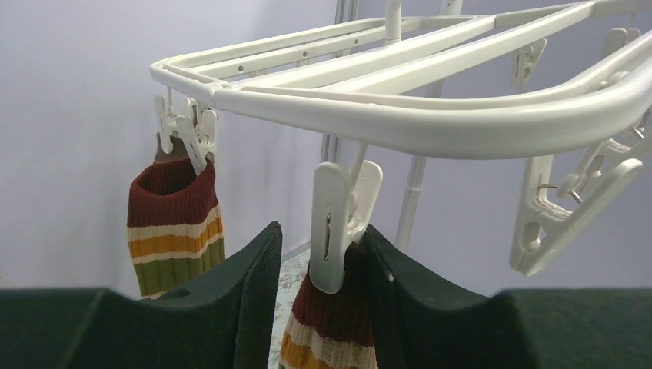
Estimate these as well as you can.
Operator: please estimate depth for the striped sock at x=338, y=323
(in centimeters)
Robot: About 12.5 cm
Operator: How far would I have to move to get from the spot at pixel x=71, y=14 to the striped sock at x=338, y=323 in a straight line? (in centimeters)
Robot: About 45.4 cm
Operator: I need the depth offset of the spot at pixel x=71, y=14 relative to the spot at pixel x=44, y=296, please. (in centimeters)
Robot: About 33.5 cm
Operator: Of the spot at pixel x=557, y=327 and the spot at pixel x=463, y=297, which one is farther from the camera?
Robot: The spot at pixel x=463, y=297
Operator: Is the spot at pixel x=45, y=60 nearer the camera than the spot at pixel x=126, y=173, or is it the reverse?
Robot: The spot at pixel x=45, y=60
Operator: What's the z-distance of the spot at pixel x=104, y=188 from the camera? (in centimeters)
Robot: About 42.9 cm
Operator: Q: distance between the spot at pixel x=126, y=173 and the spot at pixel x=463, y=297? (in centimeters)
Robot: About 48.4 cm
